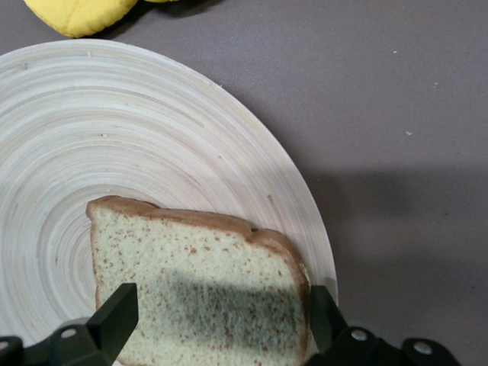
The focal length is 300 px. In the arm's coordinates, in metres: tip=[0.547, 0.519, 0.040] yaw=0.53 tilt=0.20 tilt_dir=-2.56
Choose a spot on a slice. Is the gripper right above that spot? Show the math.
Slice: at (198, 277)
Spot straight below the gripper: (226, 291)
Error right in the picture ≈ -0.016 m
Error up in the picture ≈ 0.006 m
Picture right, in the arm's axes = (cos(yaw), sin(yaw)) = (cos(0.53), sin(0.53)) = (0.863, 0.506)
Picture up, in the arm's axes = (-sin(yaw), cos(yaw)) = (-0.506, 0.863)
Move = error right × picture right + error up × picture up = -0.016 × (0.863, 0.506) + 0.006 × (-0.506, 0.863) = (-0.017, -0.003) m
Goal = tip + move = (0.547, 0.519) + (-0.017, -0.003) = (0.530, 0.516) m
Distance to move = √((-0.017)² + (-0.003)²) = 0.017 m
Lined up (within 0.02 m)? 0.017 < 0.02, so yes
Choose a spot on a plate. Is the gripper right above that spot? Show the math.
Plate: at (114, 152)
Spot straight below the gripper: (226, 291)
Error right in the picture ≈ -0.076 m
Error up in the picture ≈ 0.077 m
Picture right, in the arm's axes = (cos(yaw), sin(yaw)) = (cos(0.53), sin(0.53)) = (0.863, 0.506)
Picture up, in the arm's axes = (-sin(yaw), cos(yaw)) = (-0.506, 0.863)
Move = error right × picture right + error up × picture up = -0.076 × (0.863, 0.506) + 0.077 × (-0.506, 0.863) = (-0.105, 0.028) m
Goal = tip + move = (0.547, 0.519) + (-0.105, 0.028) = (0.442, 0.547) m
Distance to move = √((-0.105)² + 0.028²) = 0.109 m
Lined up (within 0.02 m)? 0.109 ≥ 0.02, so no
